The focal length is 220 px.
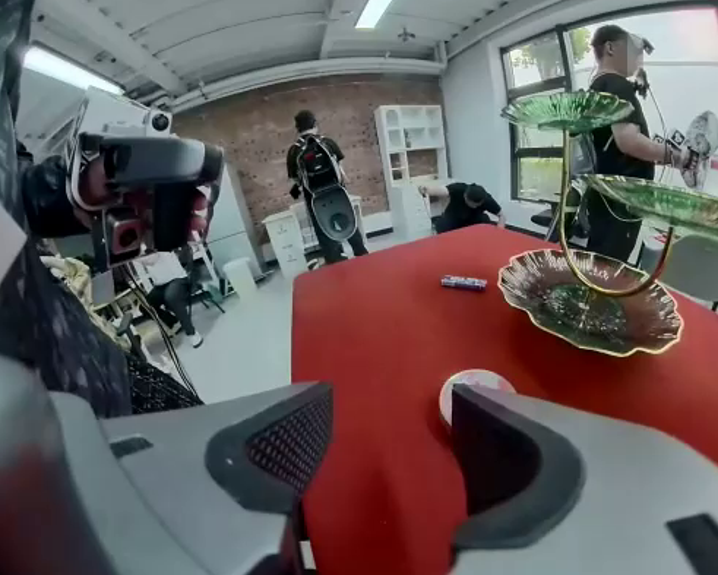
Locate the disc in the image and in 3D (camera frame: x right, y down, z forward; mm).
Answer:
(471, 378), at (103, 87, 184)

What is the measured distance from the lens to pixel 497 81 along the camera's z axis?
6.180ft

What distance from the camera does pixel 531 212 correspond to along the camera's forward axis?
2218 millimetres

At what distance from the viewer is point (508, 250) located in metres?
0.439

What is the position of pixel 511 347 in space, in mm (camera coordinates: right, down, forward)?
(178, 74, 222)

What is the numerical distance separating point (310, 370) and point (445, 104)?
4304 mm

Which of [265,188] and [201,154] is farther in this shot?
[265,188]

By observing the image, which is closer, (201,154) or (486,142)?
(201,154)

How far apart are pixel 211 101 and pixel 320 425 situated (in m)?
3.906

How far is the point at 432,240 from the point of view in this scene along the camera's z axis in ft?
1.950

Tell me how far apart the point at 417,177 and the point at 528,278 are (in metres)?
3.616

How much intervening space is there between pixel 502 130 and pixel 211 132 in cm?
400.4

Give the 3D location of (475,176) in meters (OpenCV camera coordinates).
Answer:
(1.785, -1.731, 2.901)

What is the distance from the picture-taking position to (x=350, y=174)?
123.06 inches

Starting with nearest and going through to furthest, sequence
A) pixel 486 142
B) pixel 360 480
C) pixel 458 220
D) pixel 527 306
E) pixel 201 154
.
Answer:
pixel 201 154, pixel 360 480, pixel 527 306, pixel 458 220, pixel 486 142

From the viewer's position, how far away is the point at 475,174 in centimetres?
287.9

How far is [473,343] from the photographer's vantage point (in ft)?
0.813

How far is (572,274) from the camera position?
25.5cm
